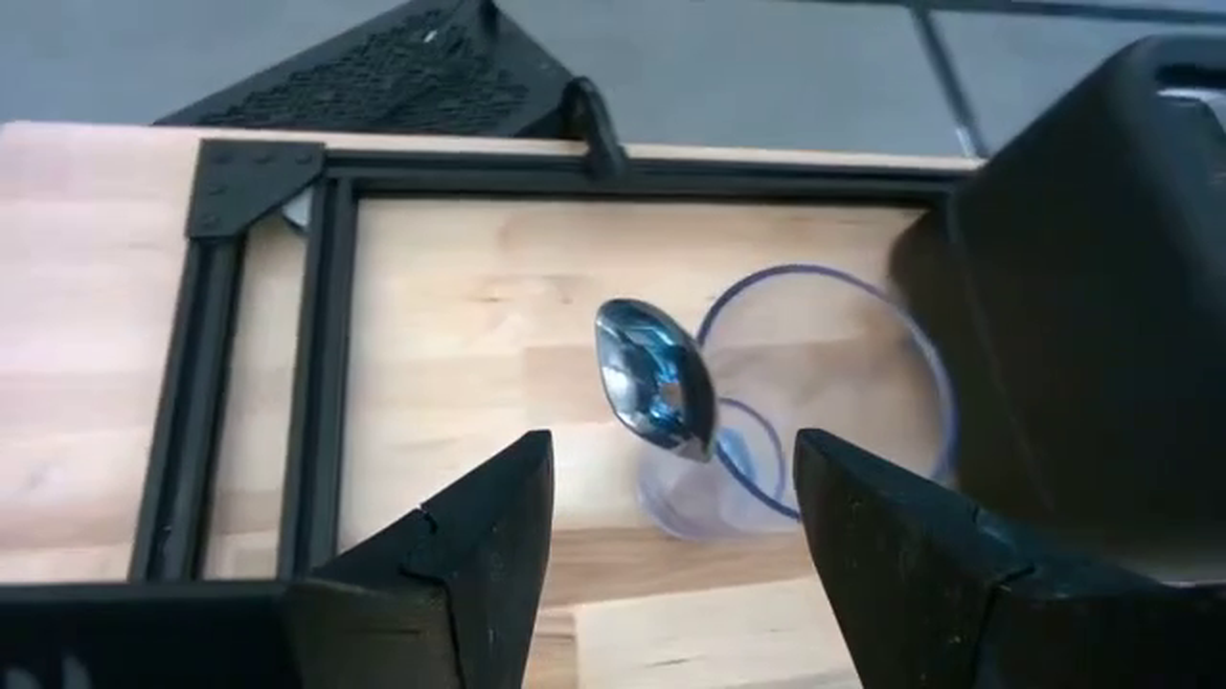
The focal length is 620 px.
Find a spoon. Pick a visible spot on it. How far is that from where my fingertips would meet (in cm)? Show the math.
Where the fingertips would meet: at (676, 459), depth ≈ 11.0 cm
Spoon: at (656, 374), depth ≈ 16.7 cm
Ahead = object depth - fingertip depth = 16.7 - 11.0 = 5.7 cm
Right of the fingertips ≈ 0.0 cm
Down from the fingertips ≈ -1.3 cm
Straight-line distance = √(ahead² + right² + down²) = √(5.7² + 0.0² + (-1.3)²) = 5.8 cm
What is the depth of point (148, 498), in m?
0.25
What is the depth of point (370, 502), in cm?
29.1
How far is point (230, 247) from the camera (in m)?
0.31
